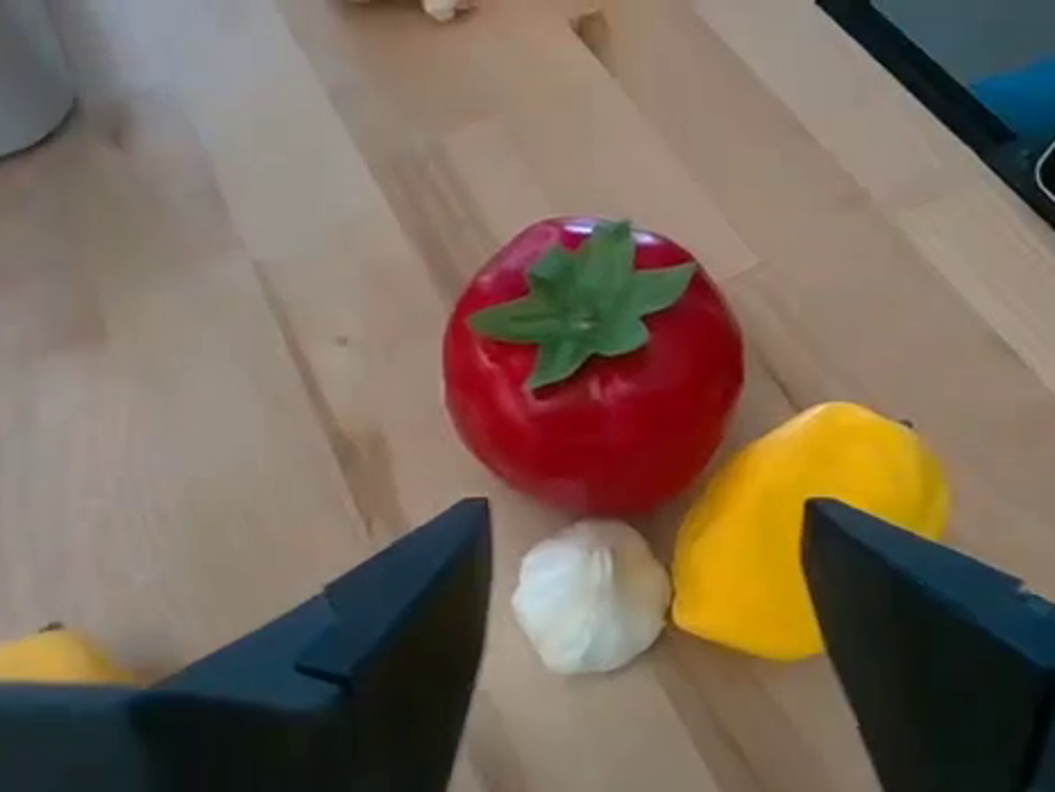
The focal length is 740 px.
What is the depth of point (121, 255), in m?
0.23
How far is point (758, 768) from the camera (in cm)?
16.8
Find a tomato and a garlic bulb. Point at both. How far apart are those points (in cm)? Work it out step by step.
Tomato: at (591, 341), depth ~ 14.5 cm
Garlic bulb: at (591, 597), depth ~ 16.3 cm
Offset in the image plane ~ 5.5 cm
Depth offset = 16.3 - 14.5 = 1.8 cm
Distance = sqrt(offset in the image plane**2 + depth offset**2) = sqrt(5.5**2 + 1.8**2) = 5.8 cm
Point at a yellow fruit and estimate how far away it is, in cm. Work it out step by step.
Pixel: (842, 455)
Edge pixels: (694, 633), (908, 427)
Size in the image = sqrt((908 - 694)**2 + (633 - 427)**2) = 297 px
True size ~ 6.4 cm
Distance from the camera = focal length * true size / size in the image = 740 * 6.4 / 297 = 15.9 cm
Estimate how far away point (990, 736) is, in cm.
6.5
